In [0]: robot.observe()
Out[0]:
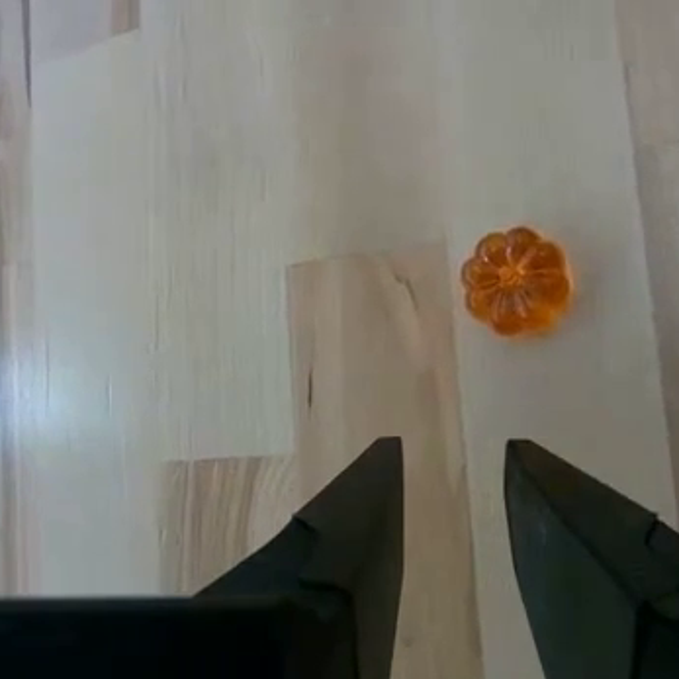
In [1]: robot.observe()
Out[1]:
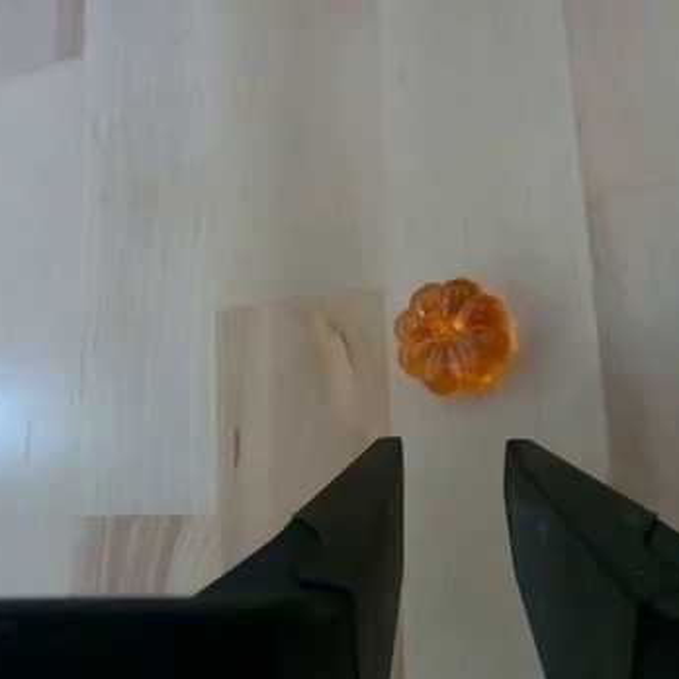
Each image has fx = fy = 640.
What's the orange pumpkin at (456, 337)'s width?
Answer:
0.9 inches
